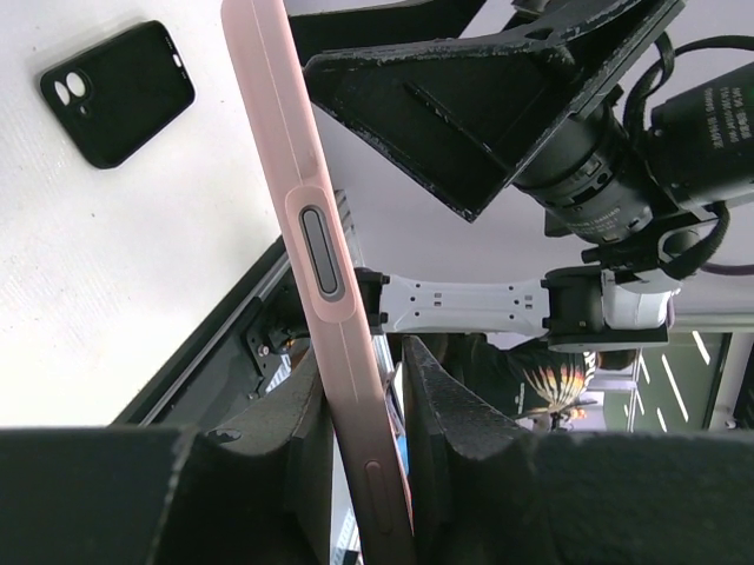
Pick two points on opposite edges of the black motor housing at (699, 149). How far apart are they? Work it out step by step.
Physical size ≈ 5.4 cm
Edge pixels: (699, 85), (699, 203)
Size in pixels = 203 - 85 = 118 px
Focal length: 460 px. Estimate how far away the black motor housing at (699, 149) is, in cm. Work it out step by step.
Depth = focal length × physical size / size in pixels = 460 × 5.4 / 118 = 21.1 cm
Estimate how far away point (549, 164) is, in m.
0.221
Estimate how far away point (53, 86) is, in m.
0.322
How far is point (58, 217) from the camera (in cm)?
32.8
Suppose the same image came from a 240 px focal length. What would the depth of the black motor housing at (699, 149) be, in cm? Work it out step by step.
Depth = focal length × physical size / size in pixels = 240 × 5.4 / 118 = 11.0 cm
